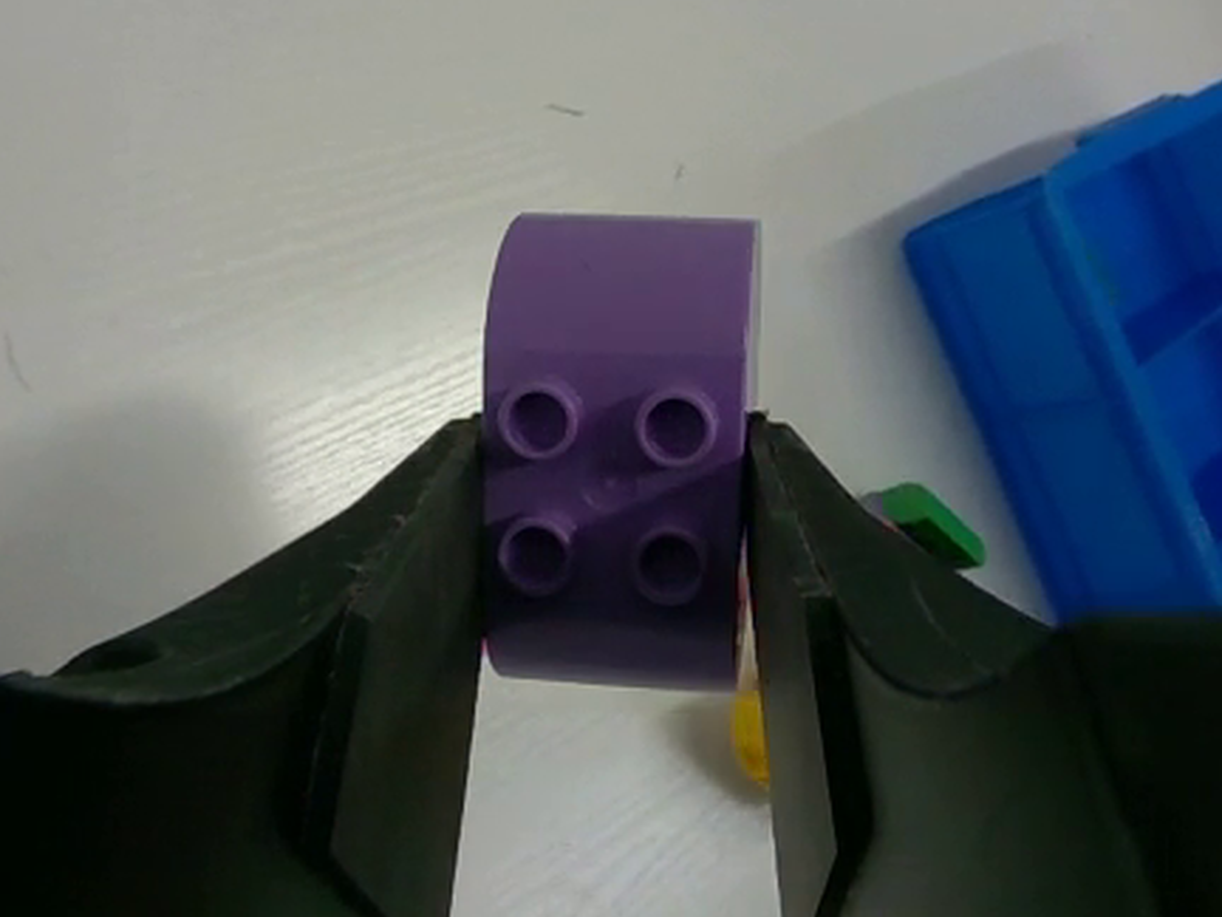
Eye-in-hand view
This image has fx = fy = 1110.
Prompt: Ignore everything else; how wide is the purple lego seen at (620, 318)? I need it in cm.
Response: About 3.0 cm

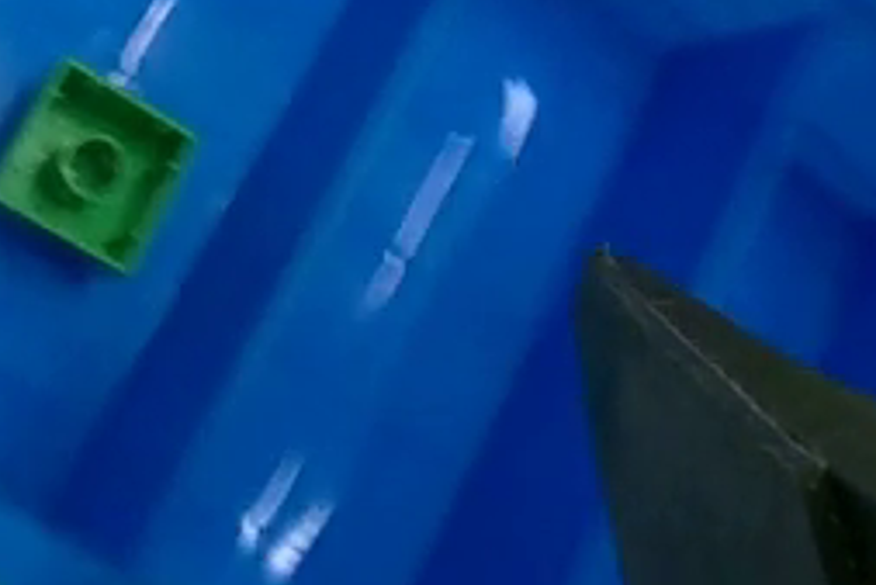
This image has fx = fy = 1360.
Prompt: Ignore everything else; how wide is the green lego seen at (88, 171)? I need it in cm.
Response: About 3.2 cm

